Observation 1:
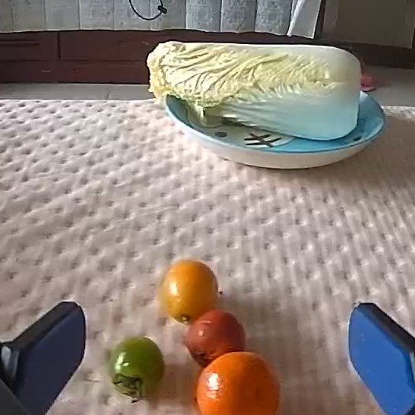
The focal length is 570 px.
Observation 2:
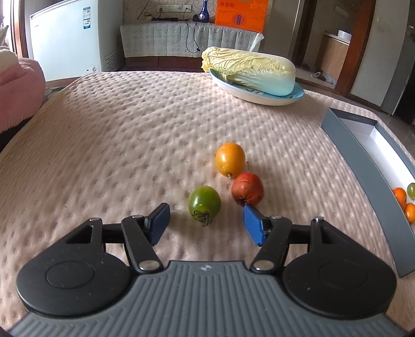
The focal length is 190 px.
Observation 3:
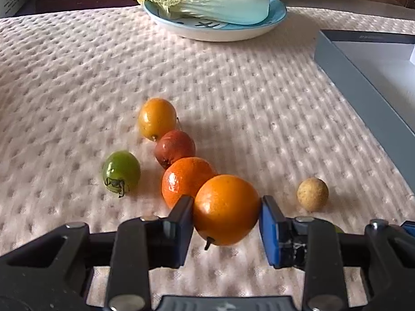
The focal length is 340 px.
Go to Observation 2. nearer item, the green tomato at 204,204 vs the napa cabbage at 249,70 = the green tomato
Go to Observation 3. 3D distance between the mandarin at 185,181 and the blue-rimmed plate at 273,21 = 308mm
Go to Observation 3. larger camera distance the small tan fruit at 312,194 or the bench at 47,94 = the bench
